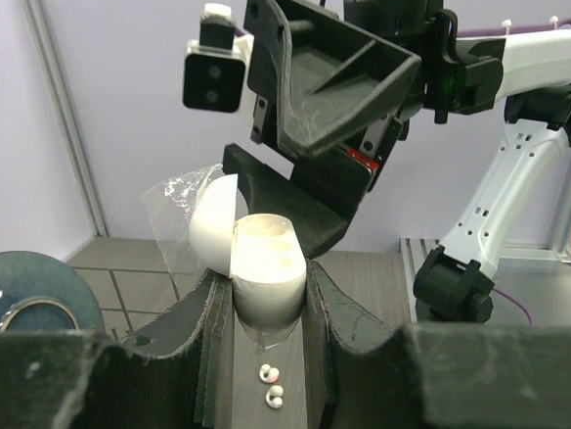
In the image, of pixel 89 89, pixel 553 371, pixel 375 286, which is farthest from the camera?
pixel 89 89

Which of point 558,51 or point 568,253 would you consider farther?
point 568,253

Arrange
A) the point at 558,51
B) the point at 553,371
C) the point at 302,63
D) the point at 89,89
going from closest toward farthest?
the point at 553,371 → the point at 302,63 → the point at 558,51 → the point at 89,89

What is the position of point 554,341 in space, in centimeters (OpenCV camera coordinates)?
(2.4, 1.1, 3.4)

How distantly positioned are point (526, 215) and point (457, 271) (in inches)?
15.15

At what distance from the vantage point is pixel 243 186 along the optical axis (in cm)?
24.4

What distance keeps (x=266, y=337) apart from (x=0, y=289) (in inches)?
15.31

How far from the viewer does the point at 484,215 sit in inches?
18.44

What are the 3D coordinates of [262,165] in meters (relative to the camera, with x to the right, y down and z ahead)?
(-0.015, -0.033, 0.255)

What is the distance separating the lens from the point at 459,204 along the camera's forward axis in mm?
776

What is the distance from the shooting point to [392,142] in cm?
21.4

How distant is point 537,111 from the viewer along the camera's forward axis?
449 mm

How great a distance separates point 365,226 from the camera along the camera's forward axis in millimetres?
832

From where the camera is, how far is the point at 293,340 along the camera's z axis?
0.57 m

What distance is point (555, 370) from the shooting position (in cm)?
3.2

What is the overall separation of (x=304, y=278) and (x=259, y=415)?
41.3 centimetres

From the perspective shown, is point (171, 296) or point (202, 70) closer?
point (202, 70)

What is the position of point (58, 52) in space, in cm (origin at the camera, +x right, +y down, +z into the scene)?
(-47.1, -33.5, 78.3)

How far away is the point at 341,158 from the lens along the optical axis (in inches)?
8.67

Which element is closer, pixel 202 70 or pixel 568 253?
pixel 202 70

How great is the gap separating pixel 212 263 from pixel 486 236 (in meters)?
0.43

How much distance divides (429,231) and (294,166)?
25.45 inches

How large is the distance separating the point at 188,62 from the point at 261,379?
0.41 metres
